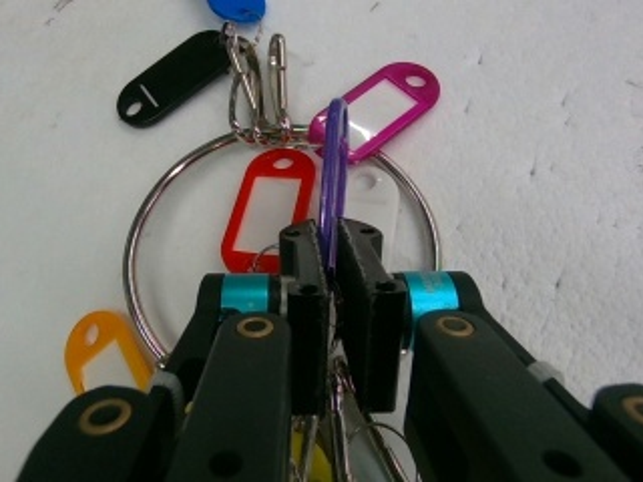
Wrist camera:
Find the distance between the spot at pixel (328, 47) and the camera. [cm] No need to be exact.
15 centimeters.

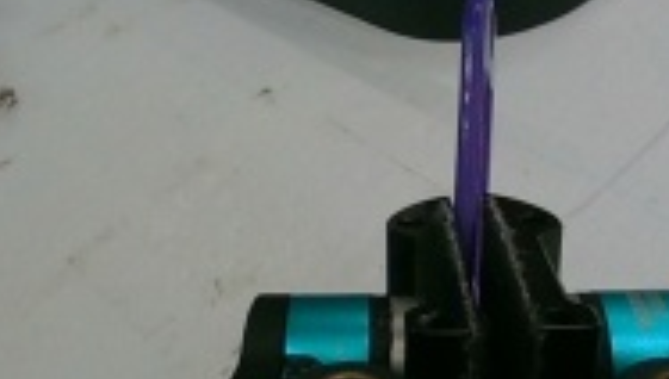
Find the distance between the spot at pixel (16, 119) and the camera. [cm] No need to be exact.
42 centimeters.

